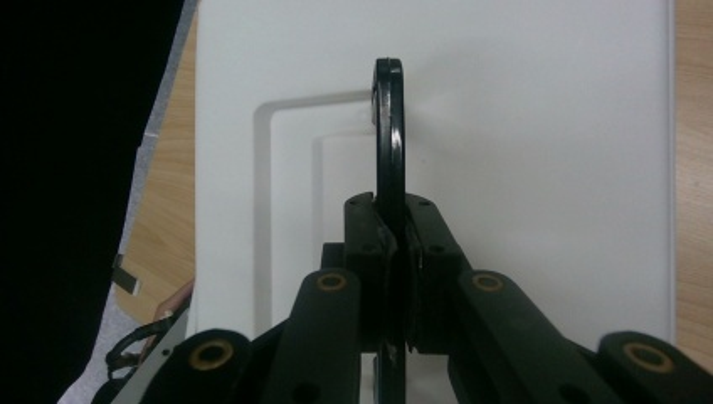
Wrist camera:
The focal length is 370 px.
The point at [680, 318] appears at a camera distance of 0.23 m.
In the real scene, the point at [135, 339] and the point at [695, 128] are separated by 0.41 m, point to point.
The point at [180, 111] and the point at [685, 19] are 0.48 m apart.
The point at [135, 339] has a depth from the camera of 0.26 m.
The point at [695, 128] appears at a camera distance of 0.24 m.
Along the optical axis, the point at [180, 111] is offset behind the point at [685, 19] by 0.20 m.
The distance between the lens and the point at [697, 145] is 0.24 m.
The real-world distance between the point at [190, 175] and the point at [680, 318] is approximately 0.46 m.
